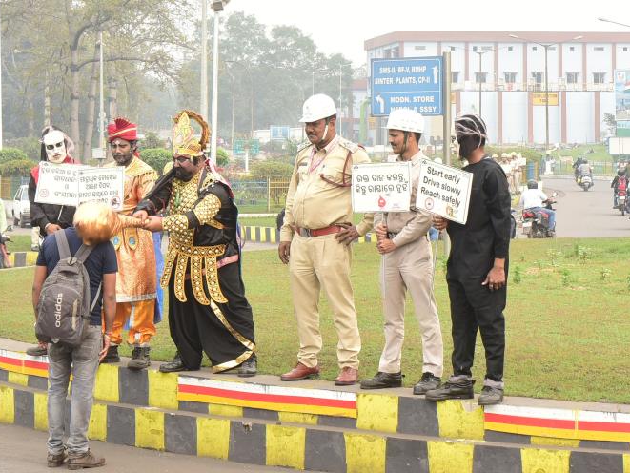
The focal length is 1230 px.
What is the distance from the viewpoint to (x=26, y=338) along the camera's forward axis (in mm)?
10355

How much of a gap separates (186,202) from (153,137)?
156 ft

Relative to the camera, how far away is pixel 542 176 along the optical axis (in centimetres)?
7809

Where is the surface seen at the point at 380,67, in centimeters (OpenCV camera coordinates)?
(124, -318, 2316)

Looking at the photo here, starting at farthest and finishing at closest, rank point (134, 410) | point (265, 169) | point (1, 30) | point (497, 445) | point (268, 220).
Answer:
1. point (1, 30)
2. point (265, 169)
3. point (268, 220)
4. point (134, 410)
5. point (497, 445)

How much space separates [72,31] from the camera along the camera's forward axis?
187 feet

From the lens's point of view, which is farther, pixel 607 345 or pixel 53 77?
pixel 53 77

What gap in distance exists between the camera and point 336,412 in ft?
25.5

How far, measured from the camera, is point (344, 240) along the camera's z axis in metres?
8.26

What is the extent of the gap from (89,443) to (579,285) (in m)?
7.93

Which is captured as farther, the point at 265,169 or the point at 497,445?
the point at 265,169

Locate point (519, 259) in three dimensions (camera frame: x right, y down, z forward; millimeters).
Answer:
(3180, 363, 19065)

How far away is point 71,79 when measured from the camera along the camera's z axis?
59.7 meters

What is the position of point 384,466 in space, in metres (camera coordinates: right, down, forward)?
(0.42, 1.39, 7.46)

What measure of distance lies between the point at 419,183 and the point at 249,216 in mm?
31114

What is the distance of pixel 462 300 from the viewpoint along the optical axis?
7693mm

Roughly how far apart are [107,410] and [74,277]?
62.2 inches

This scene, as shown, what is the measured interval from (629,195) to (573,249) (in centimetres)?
1163

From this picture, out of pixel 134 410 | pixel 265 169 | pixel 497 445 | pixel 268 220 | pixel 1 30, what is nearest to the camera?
pixel 497 445

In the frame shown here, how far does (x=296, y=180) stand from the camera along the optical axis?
28.4 feet

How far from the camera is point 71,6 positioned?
5976cm

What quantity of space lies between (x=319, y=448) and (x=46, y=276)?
2.01 metres

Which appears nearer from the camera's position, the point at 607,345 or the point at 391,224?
the point at 391,224
